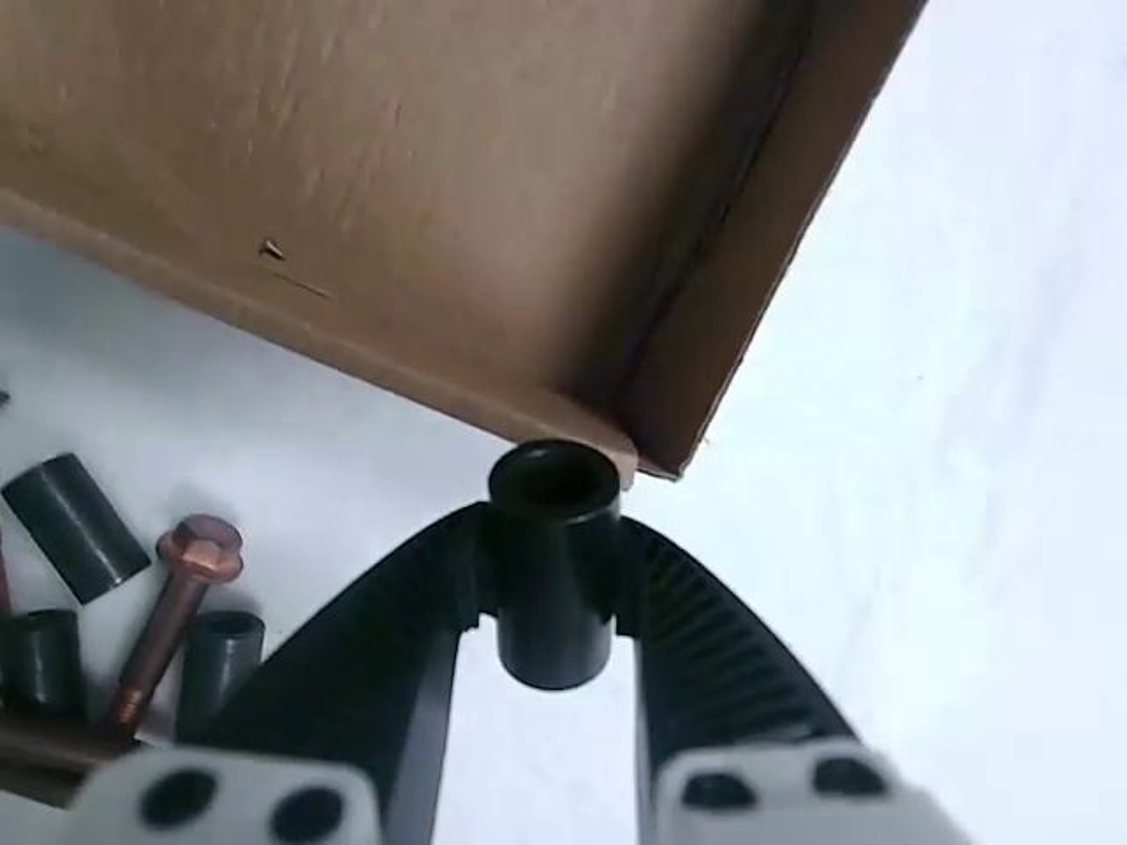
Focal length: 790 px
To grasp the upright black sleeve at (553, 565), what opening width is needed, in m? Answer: 0.020 m
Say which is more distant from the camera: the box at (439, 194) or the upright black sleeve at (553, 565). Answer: the box
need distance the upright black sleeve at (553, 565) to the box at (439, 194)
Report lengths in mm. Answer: 105 mm
